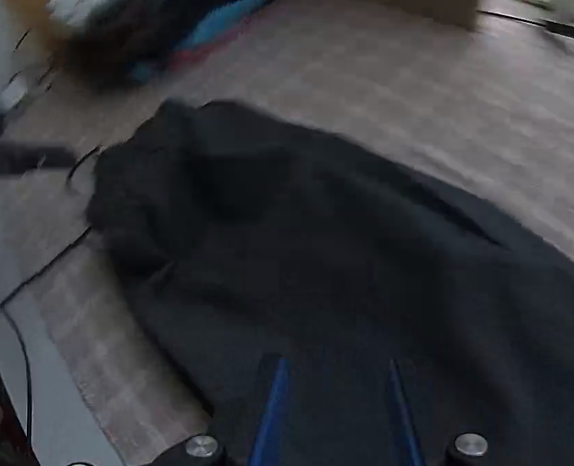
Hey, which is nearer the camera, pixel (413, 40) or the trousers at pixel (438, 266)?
The trousers at pixel (438, 266).
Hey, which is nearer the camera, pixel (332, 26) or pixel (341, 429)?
Pixel (341, 429).
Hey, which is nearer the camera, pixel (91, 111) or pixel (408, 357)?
Pixel (408, 357).
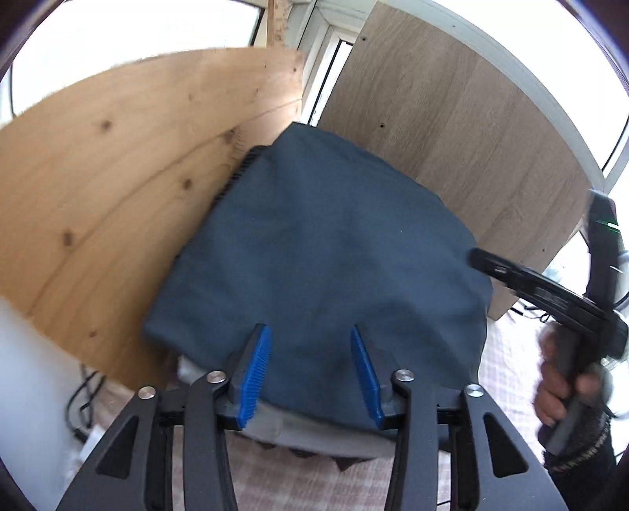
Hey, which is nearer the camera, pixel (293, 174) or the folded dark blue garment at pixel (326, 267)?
The folded dark blue garment at pixel (326, 267).
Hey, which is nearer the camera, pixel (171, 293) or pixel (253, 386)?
Pixel (253, 386).
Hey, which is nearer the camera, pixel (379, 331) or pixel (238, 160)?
Pixel (379, 331).
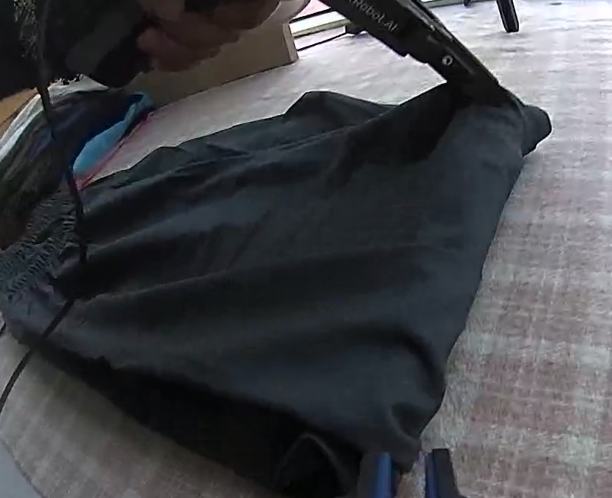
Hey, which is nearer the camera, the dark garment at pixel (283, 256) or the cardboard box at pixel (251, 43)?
The dark garment.
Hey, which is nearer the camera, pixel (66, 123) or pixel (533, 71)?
Pixel (533, 71).
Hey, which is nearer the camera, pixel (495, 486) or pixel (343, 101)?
Pixel (495, 486).
